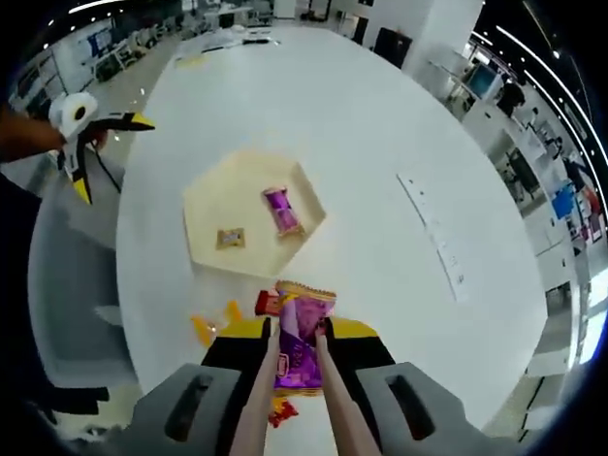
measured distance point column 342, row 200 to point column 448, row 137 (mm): 548
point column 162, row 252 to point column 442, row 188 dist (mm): 599
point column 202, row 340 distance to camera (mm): 231
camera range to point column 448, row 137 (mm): 539
